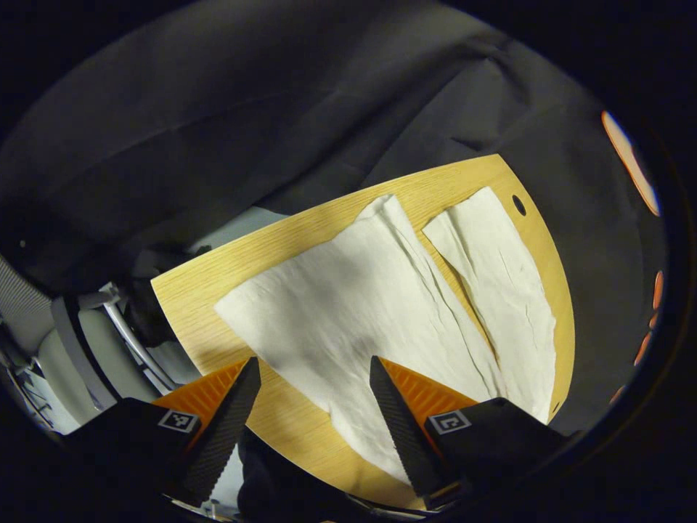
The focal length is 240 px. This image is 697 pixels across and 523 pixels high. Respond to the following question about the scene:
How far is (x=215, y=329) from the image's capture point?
0.496 feet

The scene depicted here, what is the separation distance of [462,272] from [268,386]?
0.835 ft

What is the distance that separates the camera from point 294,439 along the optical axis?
5.58 inches

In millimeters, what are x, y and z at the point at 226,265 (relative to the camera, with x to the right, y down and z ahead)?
(-98, 4, 169)

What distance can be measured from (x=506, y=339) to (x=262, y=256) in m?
0.361

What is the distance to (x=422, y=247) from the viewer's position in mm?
240

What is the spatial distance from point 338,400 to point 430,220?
0.249 metres

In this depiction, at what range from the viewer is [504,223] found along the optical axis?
1.193 ft

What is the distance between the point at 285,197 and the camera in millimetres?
848

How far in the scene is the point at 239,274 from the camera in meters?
0.172

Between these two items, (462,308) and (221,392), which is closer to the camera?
(221,392)

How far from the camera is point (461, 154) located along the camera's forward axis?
0.499 metres

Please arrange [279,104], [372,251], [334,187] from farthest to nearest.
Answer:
[334,187] > [279,104] > [372,251]

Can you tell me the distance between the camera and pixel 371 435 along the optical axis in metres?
0.156

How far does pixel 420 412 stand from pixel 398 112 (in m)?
0.647

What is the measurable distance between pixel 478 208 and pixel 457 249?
12.3 cm

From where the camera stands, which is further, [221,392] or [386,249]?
[386,249]

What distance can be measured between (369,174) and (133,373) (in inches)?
34.12

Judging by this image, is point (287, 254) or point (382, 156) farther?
point (382, 156)

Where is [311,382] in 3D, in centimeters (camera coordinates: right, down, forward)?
(-2.7, 11.1, 16.2)

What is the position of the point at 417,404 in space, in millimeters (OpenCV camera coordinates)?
(36, 75, 87)

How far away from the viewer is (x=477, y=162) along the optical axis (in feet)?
1.375

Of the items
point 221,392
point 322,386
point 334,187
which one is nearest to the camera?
point 221,392
